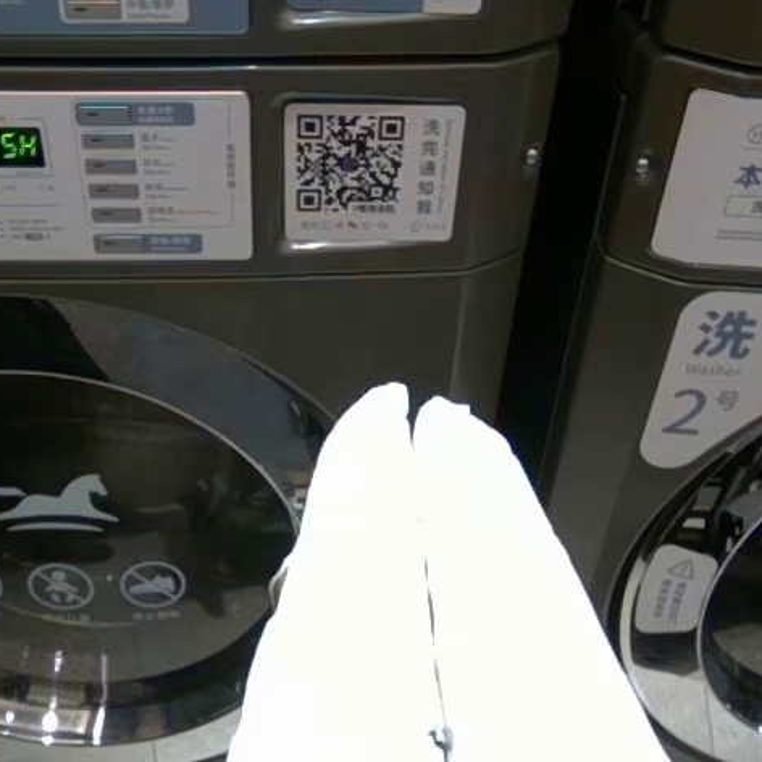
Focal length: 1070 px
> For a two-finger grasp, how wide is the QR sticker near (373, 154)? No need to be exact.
95mm
